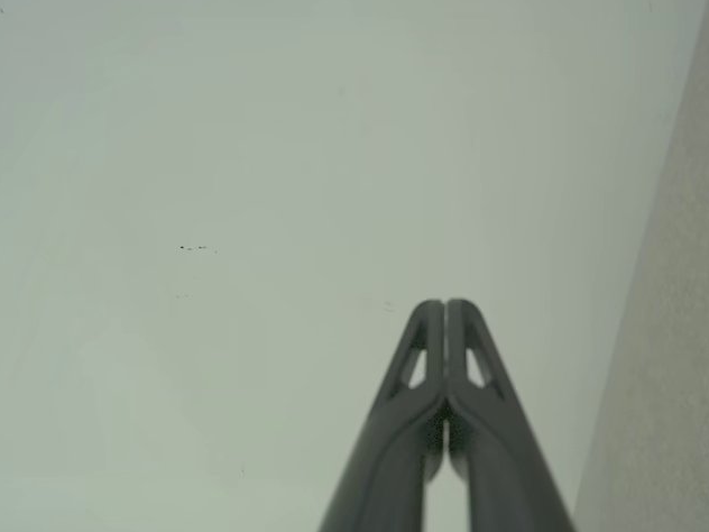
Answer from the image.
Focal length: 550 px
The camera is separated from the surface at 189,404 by 903 mm.
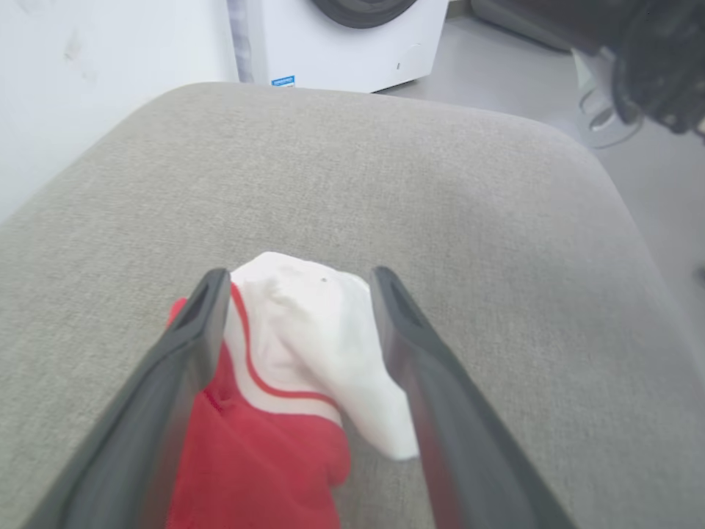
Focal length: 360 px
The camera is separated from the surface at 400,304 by 90 mm.
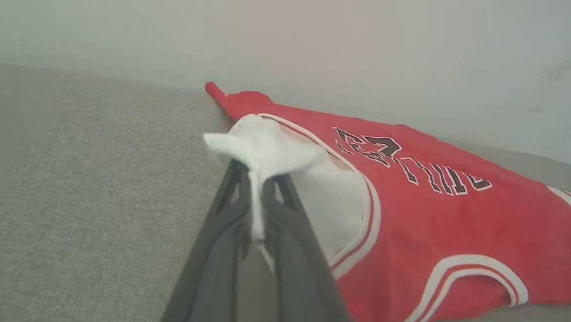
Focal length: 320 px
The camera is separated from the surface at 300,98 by 648 mm.
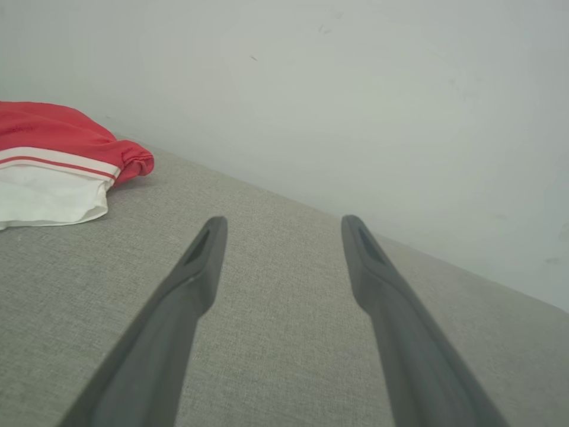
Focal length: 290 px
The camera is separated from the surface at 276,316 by 273 mm.
